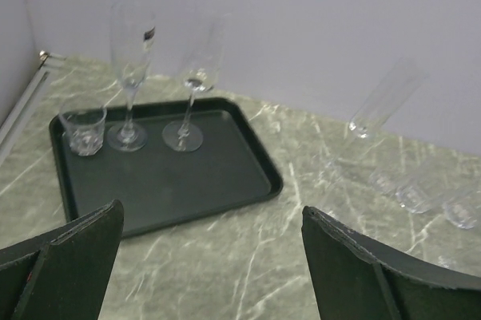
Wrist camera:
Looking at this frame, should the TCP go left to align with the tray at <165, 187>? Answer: yes
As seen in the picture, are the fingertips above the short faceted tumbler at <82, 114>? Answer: no
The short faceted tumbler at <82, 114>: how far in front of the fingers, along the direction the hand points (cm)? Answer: 29.9
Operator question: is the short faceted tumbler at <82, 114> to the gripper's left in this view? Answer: yes
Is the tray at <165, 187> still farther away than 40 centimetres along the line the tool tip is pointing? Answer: no
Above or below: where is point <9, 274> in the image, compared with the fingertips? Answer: below
